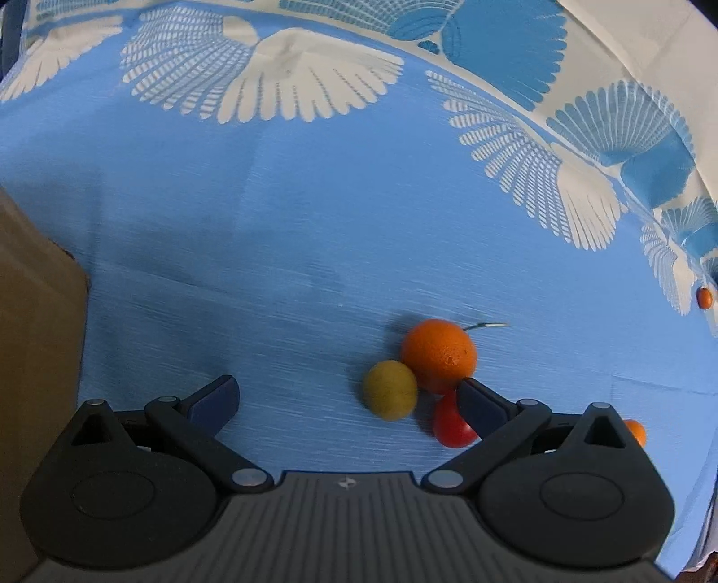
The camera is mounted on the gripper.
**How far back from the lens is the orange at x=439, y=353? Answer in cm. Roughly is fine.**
Maybe 15 cm.

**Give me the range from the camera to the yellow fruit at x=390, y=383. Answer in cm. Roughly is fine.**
I'd say 15 cm.

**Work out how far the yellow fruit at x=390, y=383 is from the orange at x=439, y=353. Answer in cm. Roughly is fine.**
That's roughly 3 cm.

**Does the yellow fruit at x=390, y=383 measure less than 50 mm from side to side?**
Yes.

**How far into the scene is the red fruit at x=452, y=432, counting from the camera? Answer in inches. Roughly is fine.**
It's roughly 6 in from the lens.

